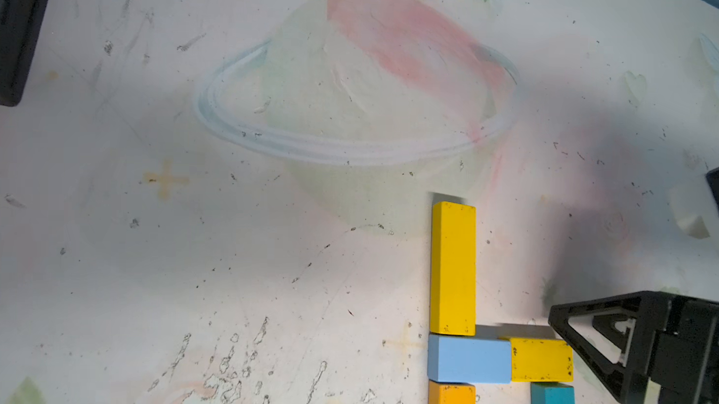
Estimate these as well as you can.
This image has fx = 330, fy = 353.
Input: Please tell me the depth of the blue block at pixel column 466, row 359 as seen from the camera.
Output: 22.9 centimetres
